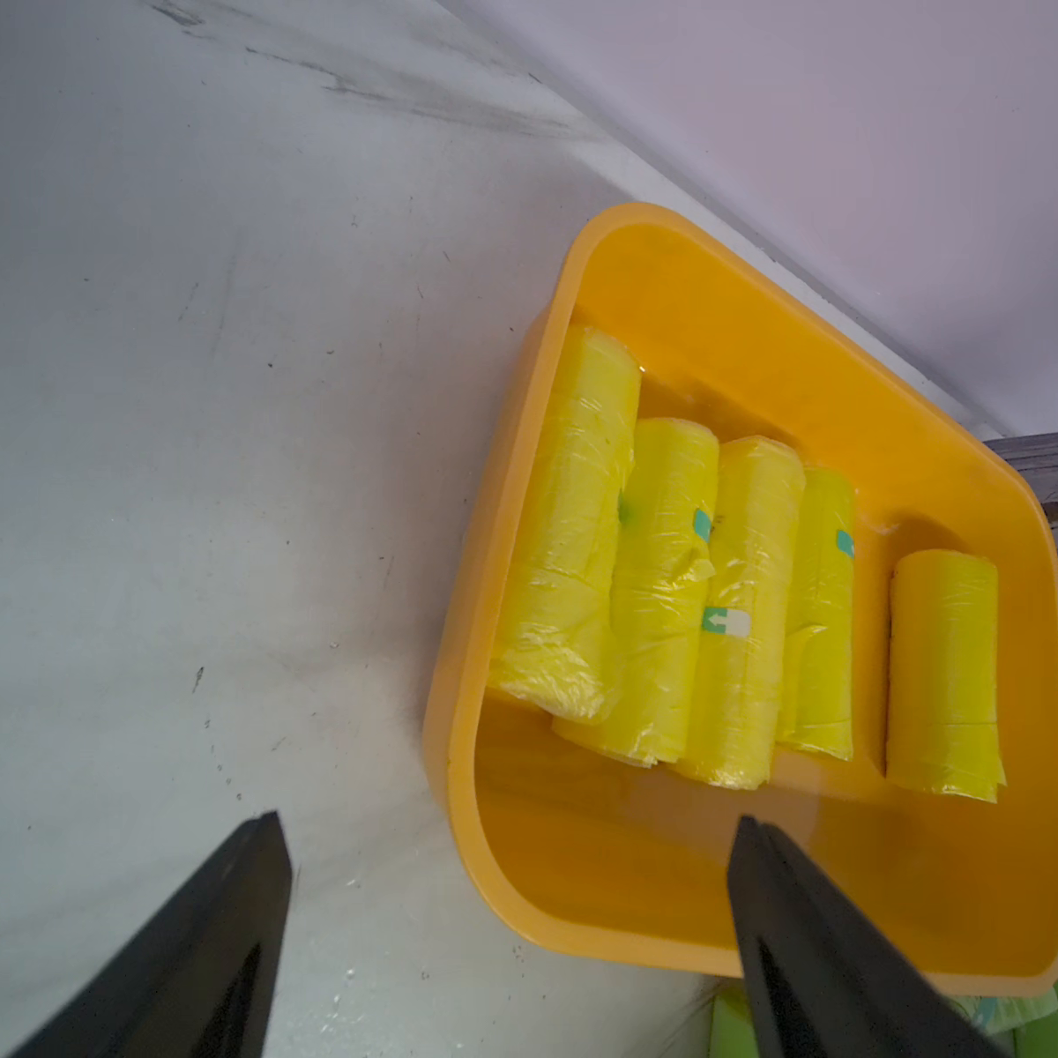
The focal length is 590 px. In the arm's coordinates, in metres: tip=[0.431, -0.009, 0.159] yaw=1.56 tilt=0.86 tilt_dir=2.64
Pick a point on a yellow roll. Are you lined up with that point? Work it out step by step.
Yellow roll: pixel (942, 685)
Spot straight below the gripper: (351, 766)
Error right in the picture ≈ 0.309 m
Error up in the picture ≈ 0.024 m
Picture right, in the arm's axes = (cos(yaw), sin(yaw)) = (cos(1.56), sin(1.56)) = (0.011, 1.000)
Picture up, in the arm's axes = (-sin(yaw), cos(yaw)) = (-1.000, 0.011)
Move = error right × picture right + error up × picture up = 0.309 × (0.011, 1.000) + 0.024 × (-1.000, 0.011) = (-0.021, 0.309) m
Target = tip + move = (0.431, -0.009) + (-0.021, 0.309) = (0.410, 0.300) m
Length of the move = √((-0.021)² + 0.309²) = 0.310 m
Lined up (within 0.02 m)? 0.310 ≥ 0.02, so no
